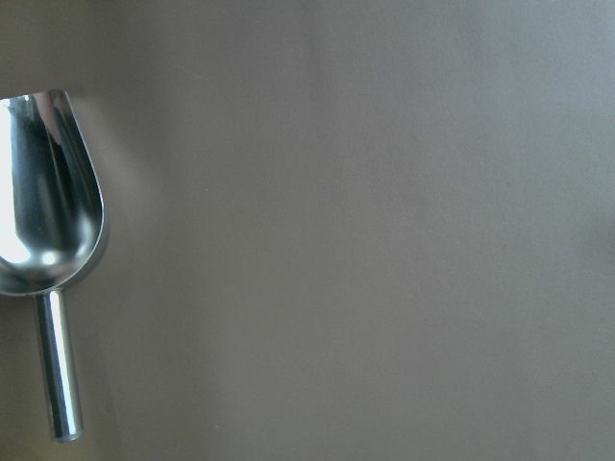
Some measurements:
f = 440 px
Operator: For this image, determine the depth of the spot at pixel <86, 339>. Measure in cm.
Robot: 33.2 cm
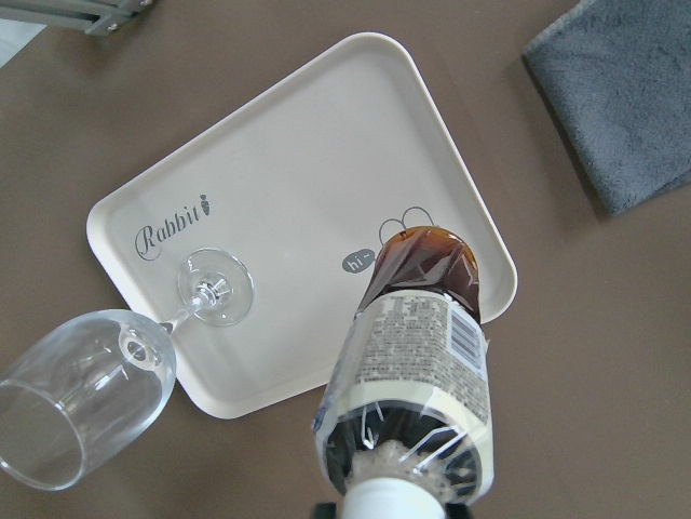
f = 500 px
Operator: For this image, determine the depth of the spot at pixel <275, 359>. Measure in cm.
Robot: 43.3 cm
